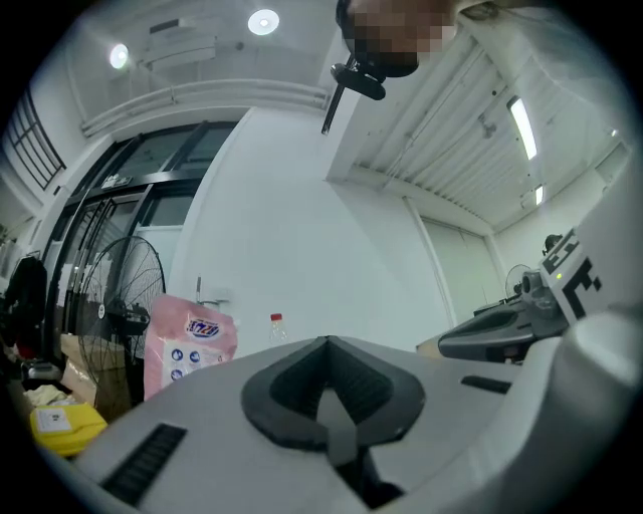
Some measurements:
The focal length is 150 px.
the spot at pixel column 426, row 292 z-depth - 131 centimetres
the spot at pixel column 423, row 313 z-depth - 119 centimetres
the spot at pixel column 303, row 268 z-depth - 100 centimetres
